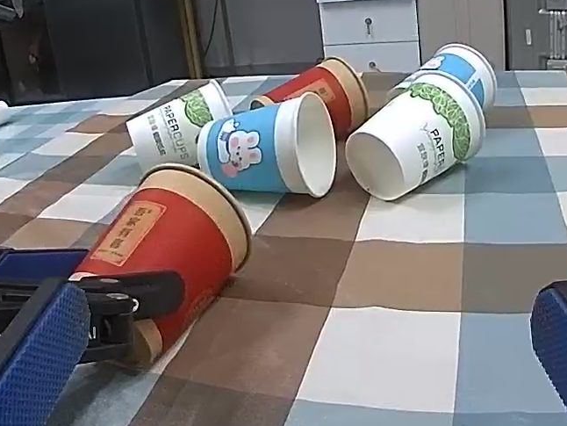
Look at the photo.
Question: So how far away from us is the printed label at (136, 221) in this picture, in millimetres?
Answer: 233 millimetres

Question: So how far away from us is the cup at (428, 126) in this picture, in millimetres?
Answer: 368 millimetres

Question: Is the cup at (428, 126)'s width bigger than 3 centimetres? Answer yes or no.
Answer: Yes

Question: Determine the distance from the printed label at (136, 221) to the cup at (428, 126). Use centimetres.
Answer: 21.5 centimetres

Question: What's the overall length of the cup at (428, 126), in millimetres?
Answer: 108 millimetres

